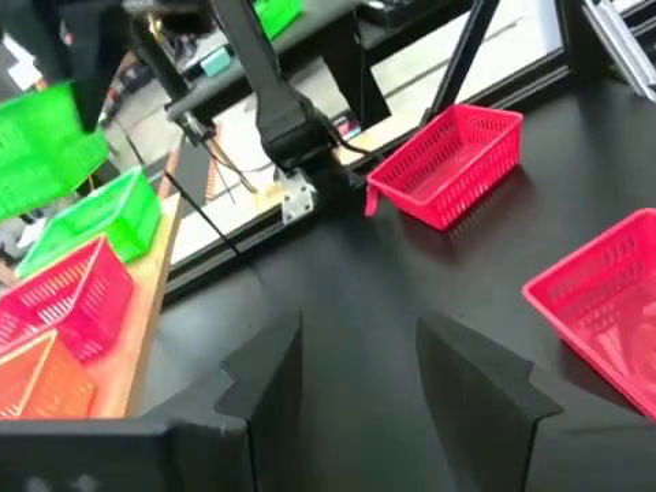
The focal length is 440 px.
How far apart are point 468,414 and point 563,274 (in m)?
0.30

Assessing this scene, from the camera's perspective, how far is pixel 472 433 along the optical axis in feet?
0.25

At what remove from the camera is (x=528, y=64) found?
60.1 cm

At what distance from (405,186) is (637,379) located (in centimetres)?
32.6

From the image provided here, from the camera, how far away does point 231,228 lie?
0.73 m

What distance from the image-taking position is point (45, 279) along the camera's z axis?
44.6 centimetres

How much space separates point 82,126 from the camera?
0.29 metres

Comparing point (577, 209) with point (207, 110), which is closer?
point (577, 209)

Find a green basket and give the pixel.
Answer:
(105, 220)

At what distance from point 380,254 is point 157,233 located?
0.26 m

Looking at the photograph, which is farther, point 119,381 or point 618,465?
point 119,381

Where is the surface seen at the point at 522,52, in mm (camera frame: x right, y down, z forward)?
(275, -273, 628)

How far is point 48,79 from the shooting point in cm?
28.6

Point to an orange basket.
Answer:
[18, 390]

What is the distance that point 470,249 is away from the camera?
1.508 ft

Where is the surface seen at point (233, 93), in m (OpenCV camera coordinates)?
(-0.199, -0.318, 0.923)

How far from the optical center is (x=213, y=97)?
921mm

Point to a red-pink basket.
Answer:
[51, 308]

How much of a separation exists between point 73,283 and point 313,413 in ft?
0.92

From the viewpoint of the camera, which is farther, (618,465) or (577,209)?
(577,209)
